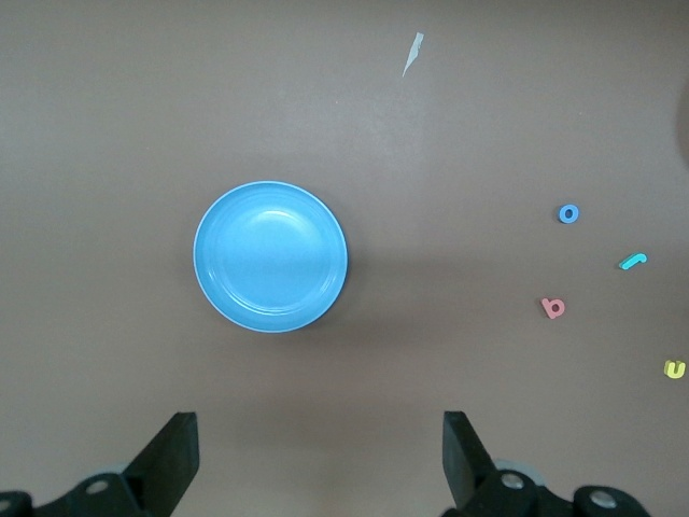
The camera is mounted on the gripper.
What's the distance to the spot at [430, 257] from the camera position?
55.7 cm
From the spot at [438, 455], how far is the spot at [497, 261]?
29.9 cm
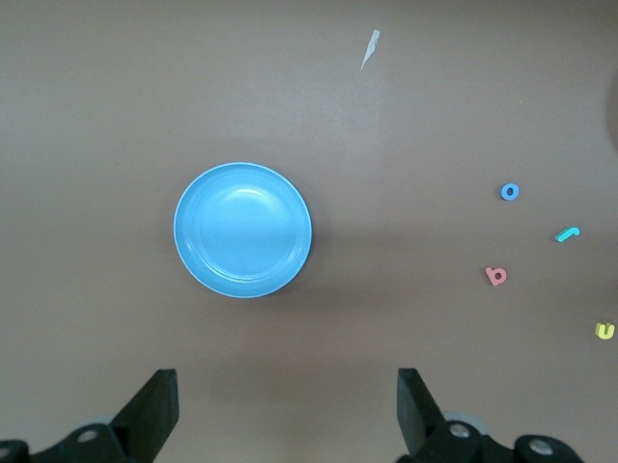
What's the distance to the spot at [494, 194] from the camera position?
54.7 cm
From the spot at [371, 185], how far is the spot at [510, 99]?
22.7 cm
